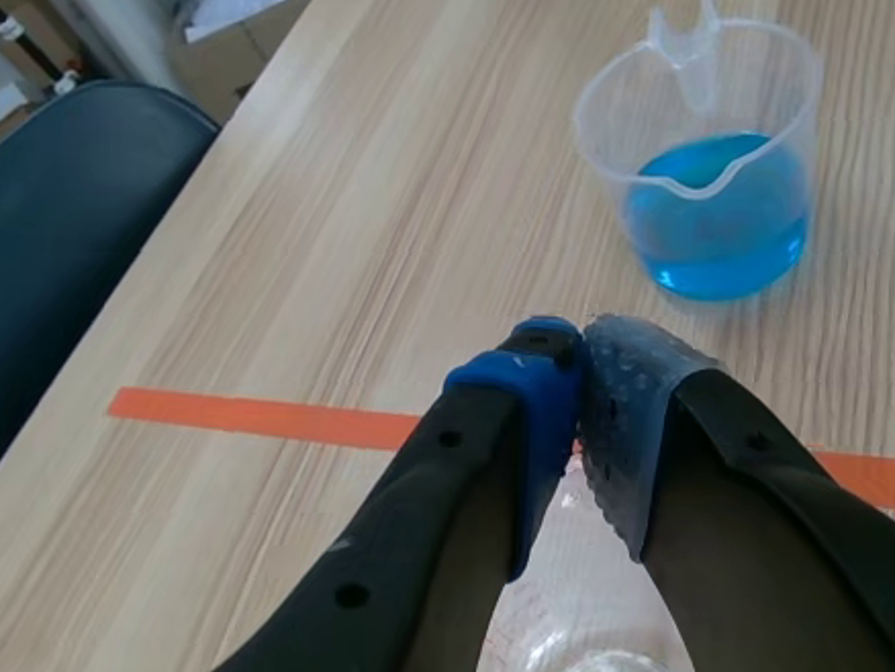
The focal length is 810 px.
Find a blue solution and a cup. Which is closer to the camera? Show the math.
Blue solution: at (712, 248), depth ≈ 31.2 cm
Cup: at (693, 123), depth ≈ 35.3 cm
Compare the depths: 31.2 < 35.3
Answer: blue solution
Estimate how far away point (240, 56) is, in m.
2.044
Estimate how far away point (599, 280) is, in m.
0.383
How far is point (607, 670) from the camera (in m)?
0.275
